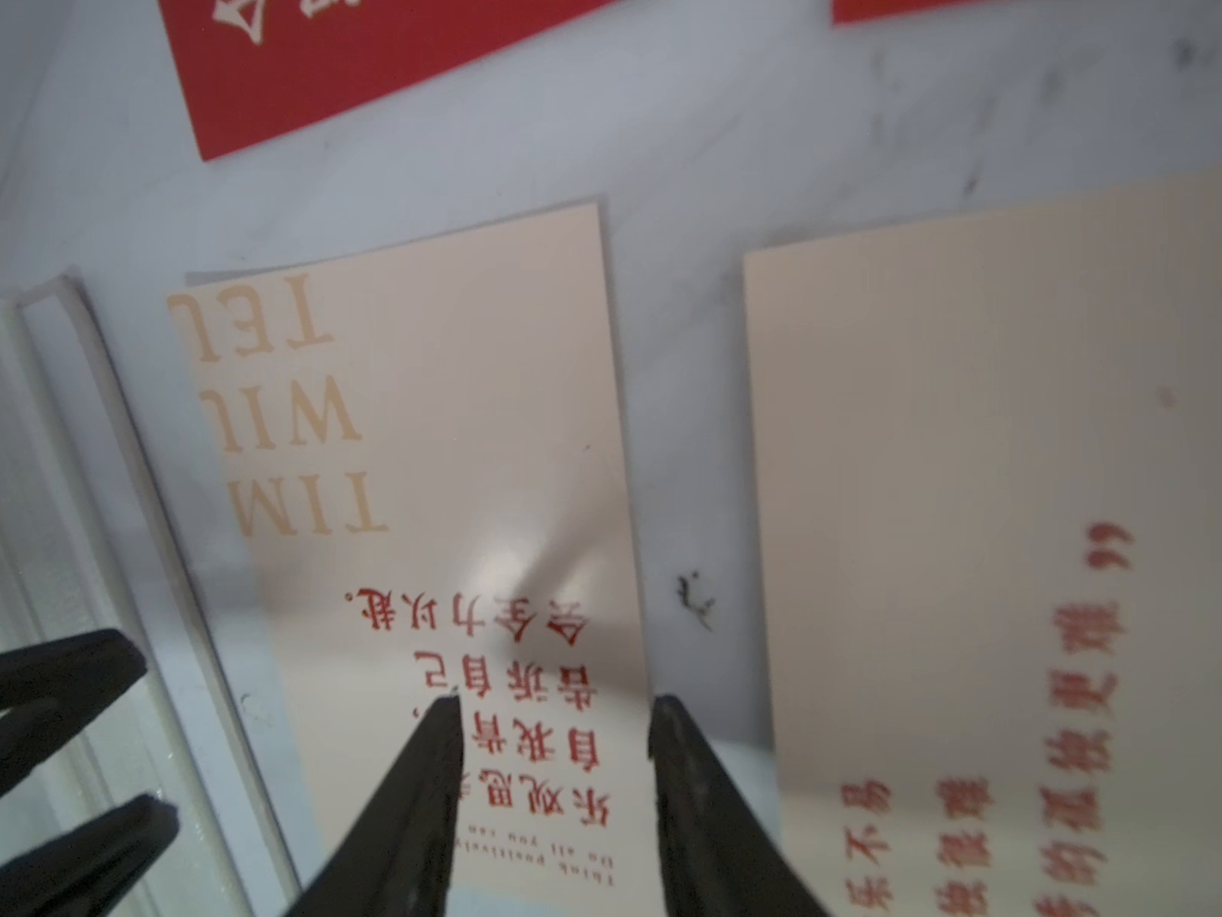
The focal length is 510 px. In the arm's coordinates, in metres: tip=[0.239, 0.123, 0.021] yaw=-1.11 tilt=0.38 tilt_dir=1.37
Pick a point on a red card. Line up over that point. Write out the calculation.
Red card: at (276, 62)
Spot straight below the gripper: (573, 687)
Error right in the picture ≈ -0.058 m
Error up in the picture ≈ 0.113 m
Picture right, in the arm's axes = (cos(yaw), sin(yaw)) = (cos(-1.11), sin(-1.11)) = (0.445, -0.896)
Picture up, in the arm's axes = (-sin(yaw), cos(yaw)) = (0.896, 0.445)
Move = error right * picture right + error up * picture up = -0.058 * (0.445, -0.896) + 0.113 * (0.896, 0.445) = (0.075, 0.102) m
Goal = tip + move = (0.239, 0.123) + (0.075, 0.102) = (0.314, 0.225) m
Distance to move = sqrt(0.075^2 + 0.102^2) = 0.127 m
Already lined up (within 0.02 m)? 0.127 >= 0.02, so no
